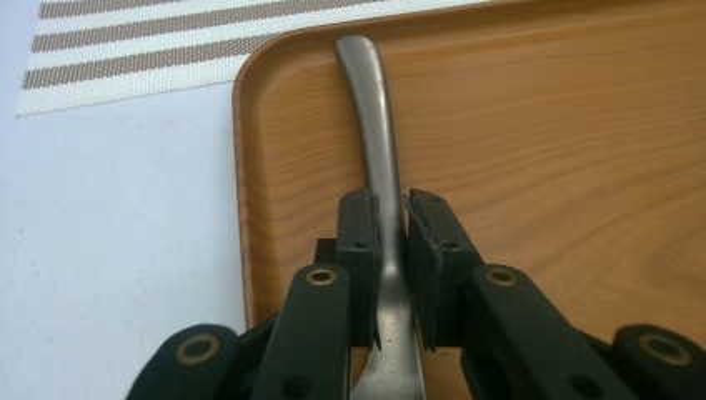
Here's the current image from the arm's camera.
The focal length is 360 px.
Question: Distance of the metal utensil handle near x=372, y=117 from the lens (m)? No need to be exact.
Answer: 0.12 metres

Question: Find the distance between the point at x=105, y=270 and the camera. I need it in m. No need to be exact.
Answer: 0.12 metres

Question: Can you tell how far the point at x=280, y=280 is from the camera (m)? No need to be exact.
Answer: 0.12 metres

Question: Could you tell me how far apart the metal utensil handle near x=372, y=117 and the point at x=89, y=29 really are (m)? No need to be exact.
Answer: 0.15 metres

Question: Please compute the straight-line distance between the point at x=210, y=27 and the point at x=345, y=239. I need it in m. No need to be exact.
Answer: 0.15 metres

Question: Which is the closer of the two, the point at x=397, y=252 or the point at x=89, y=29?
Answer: The point at x=397, y=252

